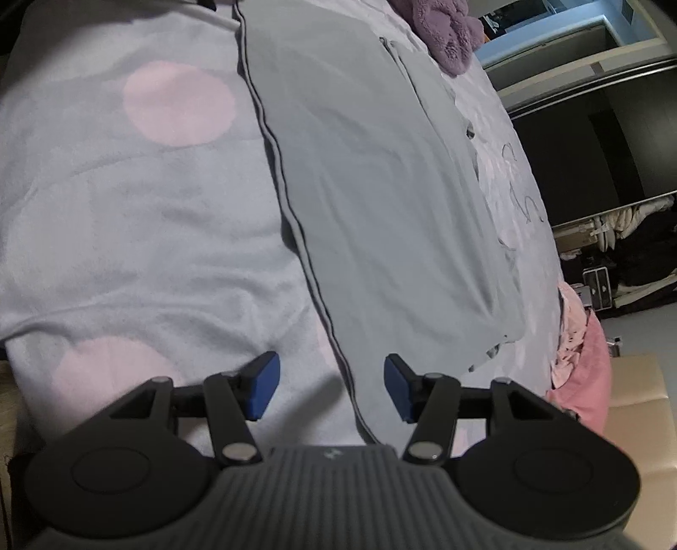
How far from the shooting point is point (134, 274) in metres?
0.118

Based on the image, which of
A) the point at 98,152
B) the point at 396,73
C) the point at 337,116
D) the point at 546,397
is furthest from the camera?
the point at 546,397

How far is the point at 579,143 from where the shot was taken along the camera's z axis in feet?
5.361

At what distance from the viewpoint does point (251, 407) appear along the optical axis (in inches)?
3.52

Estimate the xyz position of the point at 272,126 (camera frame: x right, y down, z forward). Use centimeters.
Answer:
(-3.8, -10.0, 18.0)

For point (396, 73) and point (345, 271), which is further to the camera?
point (396, 73)

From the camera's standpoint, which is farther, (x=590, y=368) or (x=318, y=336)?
(x=590, y=368)

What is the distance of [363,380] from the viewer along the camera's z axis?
0.629 feet

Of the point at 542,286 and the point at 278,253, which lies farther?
the point at 542,286

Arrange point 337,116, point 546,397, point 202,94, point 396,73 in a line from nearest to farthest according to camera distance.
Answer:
point 202,94 < point 337,116 < point 396,73 < point 546,397

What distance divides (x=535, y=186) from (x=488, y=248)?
1154 mm

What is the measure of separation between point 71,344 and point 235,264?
3.50 inches

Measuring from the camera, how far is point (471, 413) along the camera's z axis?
87mm

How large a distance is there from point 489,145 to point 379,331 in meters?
0.641

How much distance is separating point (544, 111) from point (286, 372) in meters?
2.639

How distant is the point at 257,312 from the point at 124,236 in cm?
7.6

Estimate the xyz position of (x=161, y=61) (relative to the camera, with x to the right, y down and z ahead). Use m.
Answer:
(-0.103, -0.135, 0.134)

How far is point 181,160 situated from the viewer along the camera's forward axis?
141 millimetres

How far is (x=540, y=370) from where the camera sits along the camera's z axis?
0.596 metres

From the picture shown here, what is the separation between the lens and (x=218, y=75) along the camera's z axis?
0.531ft

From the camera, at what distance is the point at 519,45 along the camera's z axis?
7.454ft

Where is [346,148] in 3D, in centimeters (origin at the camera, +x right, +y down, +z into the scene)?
(1.0, -10.2, 22.2)

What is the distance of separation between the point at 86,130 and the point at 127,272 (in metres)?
0.076
